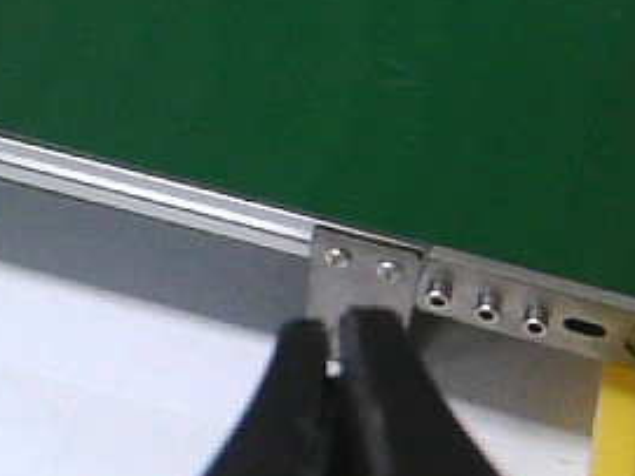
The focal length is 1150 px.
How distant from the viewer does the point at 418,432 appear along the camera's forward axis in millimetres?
91

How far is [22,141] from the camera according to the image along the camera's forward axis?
347 millimetres

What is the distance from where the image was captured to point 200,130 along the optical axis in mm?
352

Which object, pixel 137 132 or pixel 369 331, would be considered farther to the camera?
pixel 137 132

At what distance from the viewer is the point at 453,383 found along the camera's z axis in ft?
1.269

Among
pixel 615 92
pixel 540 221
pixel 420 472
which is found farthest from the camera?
pixel 615 92

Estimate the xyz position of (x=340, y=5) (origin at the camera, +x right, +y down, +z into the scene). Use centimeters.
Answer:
(0.8, -7.9, 38.6)

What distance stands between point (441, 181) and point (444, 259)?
0.089 feet

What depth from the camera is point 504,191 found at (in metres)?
0.344

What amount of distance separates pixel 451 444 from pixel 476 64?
0.296 m

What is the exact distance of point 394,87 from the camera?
0.366m

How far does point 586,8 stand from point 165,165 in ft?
0.516

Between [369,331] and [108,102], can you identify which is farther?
[108,102]

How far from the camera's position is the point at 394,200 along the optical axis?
0.340m

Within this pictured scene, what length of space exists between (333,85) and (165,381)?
11.0 cm

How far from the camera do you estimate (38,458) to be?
0.366 m

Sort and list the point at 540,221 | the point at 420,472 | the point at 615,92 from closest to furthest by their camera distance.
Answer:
the point at 420,472
the point at 540,221
the point at 615,92

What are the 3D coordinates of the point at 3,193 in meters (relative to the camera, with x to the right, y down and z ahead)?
(-0.114, -0.016, 0.422)

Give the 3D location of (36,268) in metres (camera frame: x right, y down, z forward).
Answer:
(-0.097, 0.010, 0.405)

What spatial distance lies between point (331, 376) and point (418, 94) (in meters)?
0.271

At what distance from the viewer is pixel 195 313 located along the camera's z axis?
39.7 centimetres

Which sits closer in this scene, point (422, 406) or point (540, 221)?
point (422, 406)

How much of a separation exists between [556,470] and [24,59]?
211 mm
